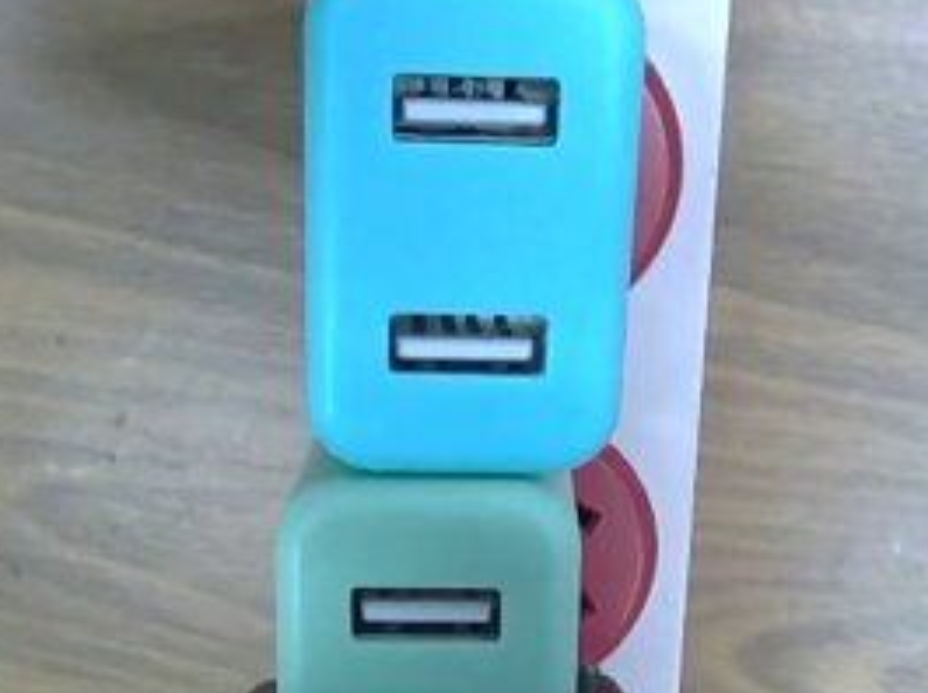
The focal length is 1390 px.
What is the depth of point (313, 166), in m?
0.12
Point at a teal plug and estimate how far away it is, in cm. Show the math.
Position in the image: (428, 593)
Edge pixels: (280, 679), (574, 690)
Size in the image = sqrt((574 - 280)^2 + (690 - 679)^2) = 294 px
True size ≈ 2.7 cm
Depth = focal length * true size / size in the image = 1390 * 2.7 / 294 = 12.8 cm
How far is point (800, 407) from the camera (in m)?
0.19
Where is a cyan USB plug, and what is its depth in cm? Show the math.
Position in the image: (474, 78)
Edge pixels: (309, 211), (632, 211)
Size in the image = 632 - 309 = 323 px
True size ≈ 2.8 cm
Depth = focal length * true size / size in the image = 1390 * 2.8 / 323 = 12.0 cm
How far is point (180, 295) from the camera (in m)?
0.20
